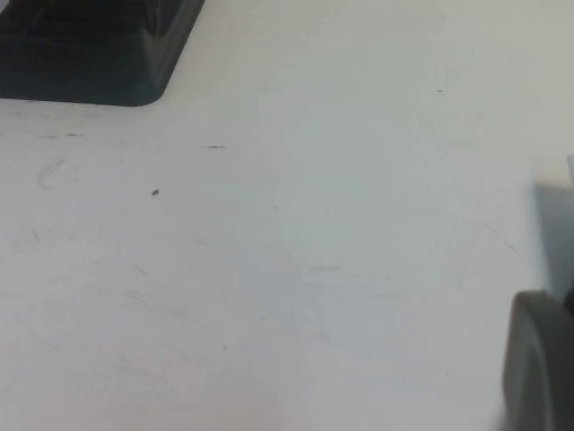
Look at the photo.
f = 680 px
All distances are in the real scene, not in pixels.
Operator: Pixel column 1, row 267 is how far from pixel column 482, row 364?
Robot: 0.209 metres.
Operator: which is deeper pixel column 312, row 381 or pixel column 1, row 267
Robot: Pixel column 1, row 267.
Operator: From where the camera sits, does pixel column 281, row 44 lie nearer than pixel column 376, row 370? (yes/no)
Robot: No.
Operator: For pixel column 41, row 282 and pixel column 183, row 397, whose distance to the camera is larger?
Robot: Pixel column 41, row 282.
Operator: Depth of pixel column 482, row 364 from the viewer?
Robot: 0.264 metres.
